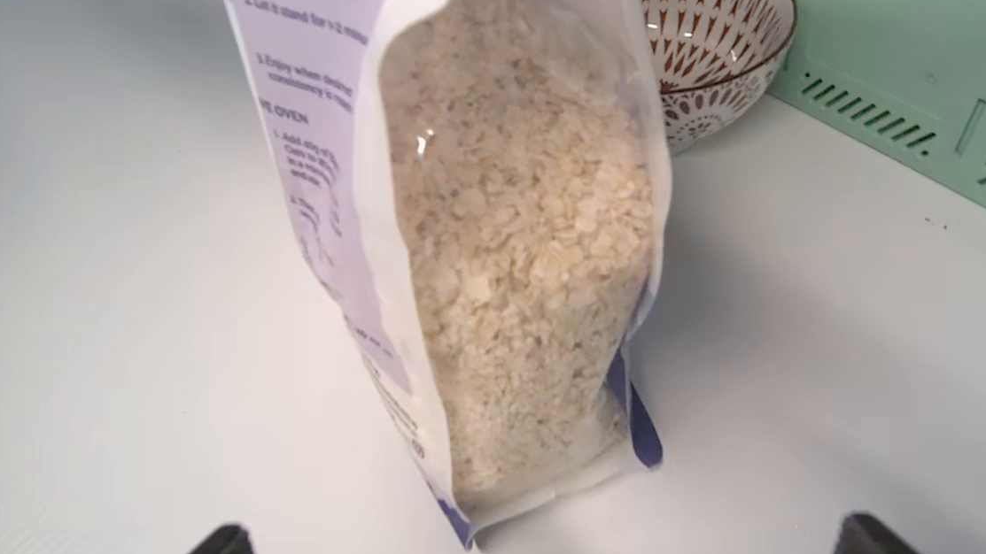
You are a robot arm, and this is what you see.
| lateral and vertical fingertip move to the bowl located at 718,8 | right 9 cm; up 4 cm |
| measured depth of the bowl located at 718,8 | 30 cm |
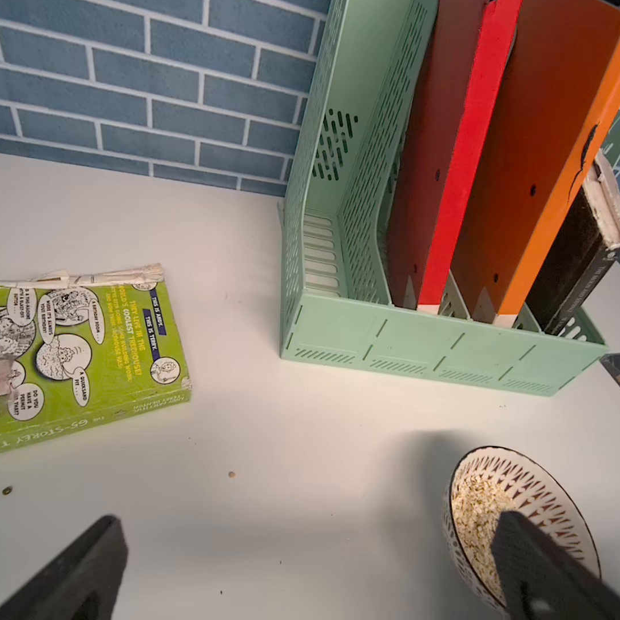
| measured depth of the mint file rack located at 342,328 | 35 cm |
